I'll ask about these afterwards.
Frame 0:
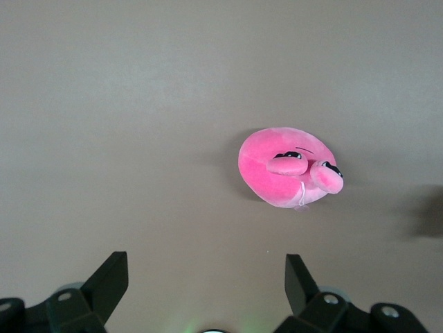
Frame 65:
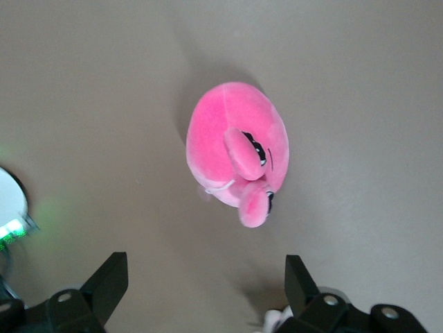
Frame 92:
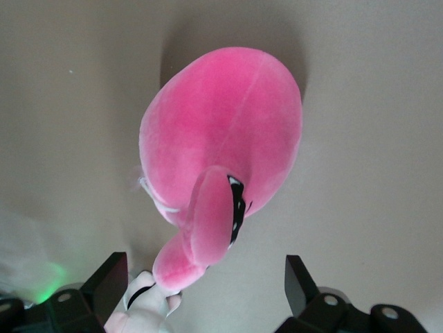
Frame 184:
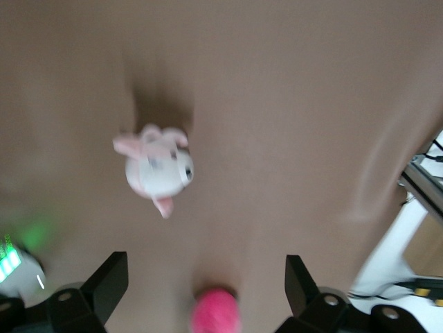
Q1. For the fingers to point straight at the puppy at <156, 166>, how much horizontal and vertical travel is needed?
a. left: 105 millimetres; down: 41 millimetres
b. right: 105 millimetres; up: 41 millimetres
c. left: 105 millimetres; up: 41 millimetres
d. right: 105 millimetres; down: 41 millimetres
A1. c.

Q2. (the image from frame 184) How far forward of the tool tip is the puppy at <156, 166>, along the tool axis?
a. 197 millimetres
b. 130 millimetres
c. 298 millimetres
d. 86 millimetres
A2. c.

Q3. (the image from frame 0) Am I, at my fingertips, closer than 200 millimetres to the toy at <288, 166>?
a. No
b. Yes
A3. a.

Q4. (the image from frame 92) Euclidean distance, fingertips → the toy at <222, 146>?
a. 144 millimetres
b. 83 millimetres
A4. b.

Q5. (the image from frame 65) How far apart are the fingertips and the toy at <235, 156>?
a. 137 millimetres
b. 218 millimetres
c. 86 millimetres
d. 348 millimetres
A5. a.

